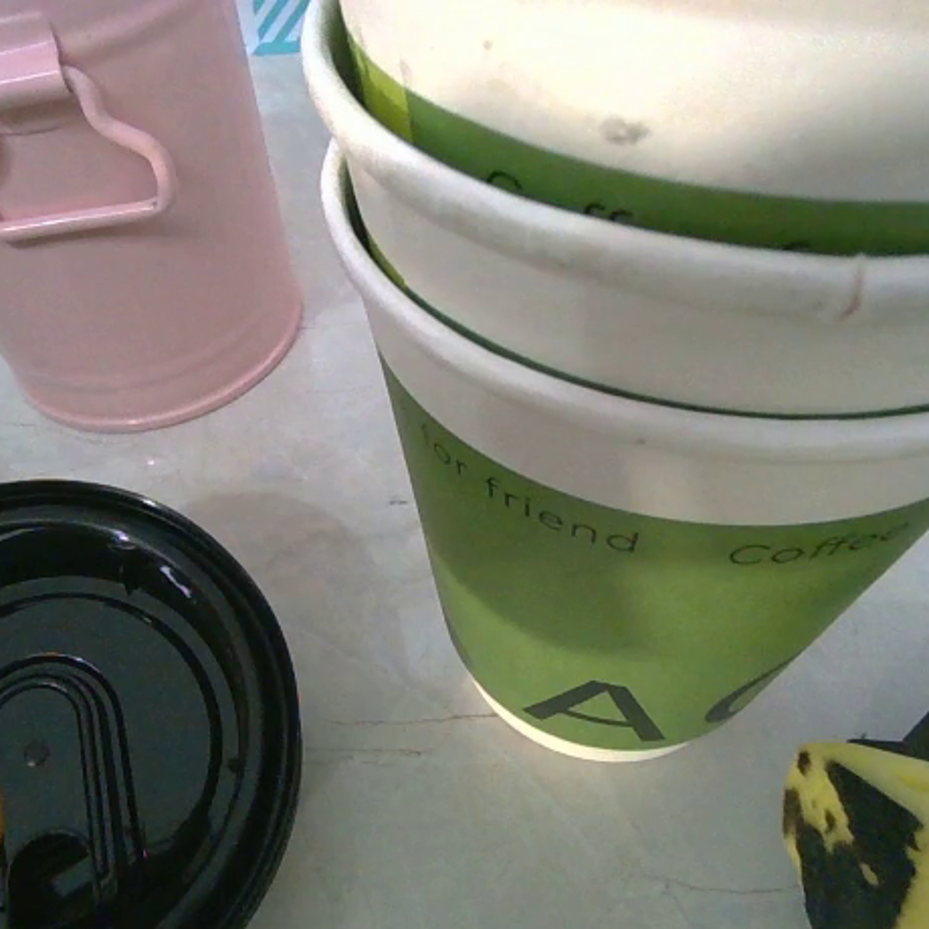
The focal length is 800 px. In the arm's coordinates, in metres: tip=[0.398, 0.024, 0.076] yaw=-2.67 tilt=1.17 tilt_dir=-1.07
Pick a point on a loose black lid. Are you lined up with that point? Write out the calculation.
Loose black lid: at (25, 707)
Spot straight below the gripper: (415, 917)
Gap right in the image ≈ -0.068 m
Gap up in the image ≈ 0.029 m
Image right, in the arm's axes = (cos(yaw), sin(yaw)) = (cos(-2.67), sin(-2.67)) = (-0.891, -0.454)
Image up, in the arm's axes = (-sin(yaw), cos(yaw)) = (0.454, -0.891)
Move = gap right × image right + gap up × image up = -0.068 × (-0.891, -0.454) + 0.029 × (0.454, -0.891) = (0.074, 0.005) m
New position = tip + move = (0.398, 0.024) + (0.074, 0.005) = (0.472, 0.029) m
Distance to move = √(0.074² + 0.005²) = 0.074 m
Lined up (within 0.02 m)? 0.074 ≥ 0.02, so no
